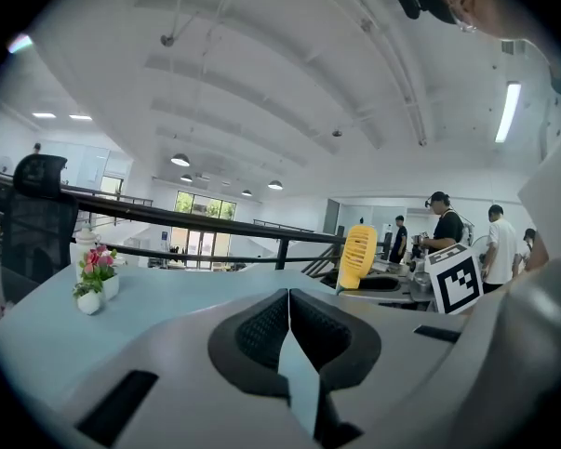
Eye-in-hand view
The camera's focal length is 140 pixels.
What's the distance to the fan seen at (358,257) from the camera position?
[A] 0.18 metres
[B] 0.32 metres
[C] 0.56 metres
[A] 0.18 metres
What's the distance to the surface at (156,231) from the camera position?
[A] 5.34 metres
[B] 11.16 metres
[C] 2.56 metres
[A] 5.34 metres
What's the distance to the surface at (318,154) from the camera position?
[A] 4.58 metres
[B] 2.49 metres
[A] 4.58 metres
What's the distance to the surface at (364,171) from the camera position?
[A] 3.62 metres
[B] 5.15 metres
[A] 3.62 metres
